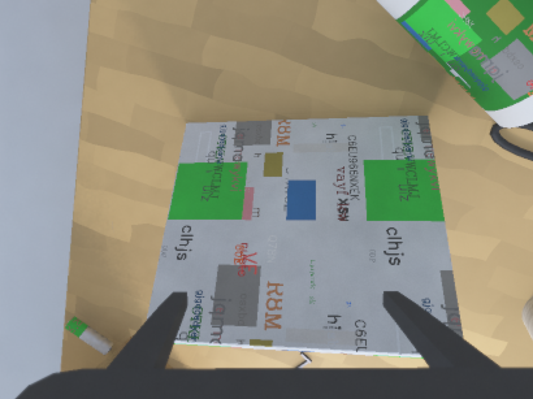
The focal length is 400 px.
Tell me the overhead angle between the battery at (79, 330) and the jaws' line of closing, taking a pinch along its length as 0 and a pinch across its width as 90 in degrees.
about 38°
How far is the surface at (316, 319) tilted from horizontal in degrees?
about 52°
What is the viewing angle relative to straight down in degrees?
about 22°
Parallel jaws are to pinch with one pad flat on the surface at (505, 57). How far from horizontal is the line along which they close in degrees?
about 63°
